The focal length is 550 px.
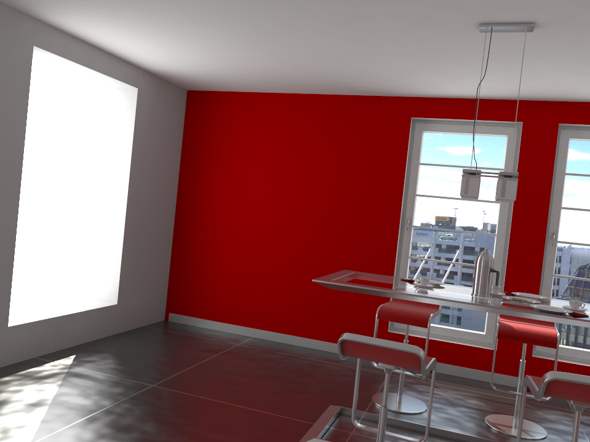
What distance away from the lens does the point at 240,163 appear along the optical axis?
5.88m

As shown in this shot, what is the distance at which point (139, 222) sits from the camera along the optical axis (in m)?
5.51

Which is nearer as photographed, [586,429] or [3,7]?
[3,7]

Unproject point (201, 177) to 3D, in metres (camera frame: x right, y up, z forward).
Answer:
(-1.03, 0.48, 6.03)

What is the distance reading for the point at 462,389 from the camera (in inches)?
186

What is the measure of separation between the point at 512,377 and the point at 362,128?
272 cm

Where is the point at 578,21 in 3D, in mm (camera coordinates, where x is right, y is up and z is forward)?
(1578, 1111, 3062)

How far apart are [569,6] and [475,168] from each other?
8.03 ft

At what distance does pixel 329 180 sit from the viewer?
5556 mm

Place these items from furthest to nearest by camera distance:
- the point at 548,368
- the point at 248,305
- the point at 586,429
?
the point at 248,305
the point at 548,368
the point at 586,429

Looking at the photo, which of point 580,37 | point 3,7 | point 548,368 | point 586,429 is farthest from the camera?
point 548,368

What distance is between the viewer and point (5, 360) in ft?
13.3

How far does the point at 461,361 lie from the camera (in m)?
5.13

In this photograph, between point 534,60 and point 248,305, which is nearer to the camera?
point 534,60

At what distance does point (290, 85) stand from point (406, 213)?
5.59ft

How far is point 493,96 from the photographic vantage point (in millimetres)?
4974

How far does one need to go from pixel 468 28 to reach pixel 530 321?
7.08 feet

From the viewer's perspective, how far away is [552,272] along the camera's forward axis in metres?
4.99

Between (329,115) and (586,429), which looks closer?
(586,429)

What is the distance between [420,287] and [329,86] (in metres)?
2.58

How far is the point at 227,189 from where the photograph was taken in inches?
233

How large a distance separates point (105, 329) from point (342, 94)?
3.26 metres

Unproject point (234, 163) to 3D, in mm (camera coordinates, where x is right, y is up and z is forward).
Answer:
(-653, 626, 5900)
